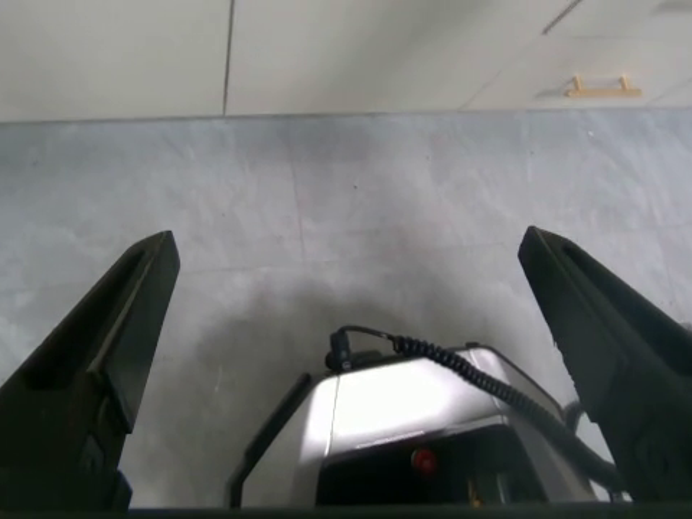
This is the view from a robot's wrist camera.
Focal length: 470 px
I'd like to know which is nearer the camera: point (173, 499) or point (392, 154).
point (173, 499)
I'd like to know which is nearer the camera: point (684, 160) or point (300, 162).
point (300, 162)
I'd like to know which is nearer the camera: point (137, 81) or point (111, 149).
point (137, 81)
Is the gap between the camera and point (6, 245) smaller than 160 cm?
yes
What distance separates point (137, 81) from point (173, 499)?
62.1 cm
Length of the straight line joining point (684, 160) and point (111, 149)?
125.1 cm
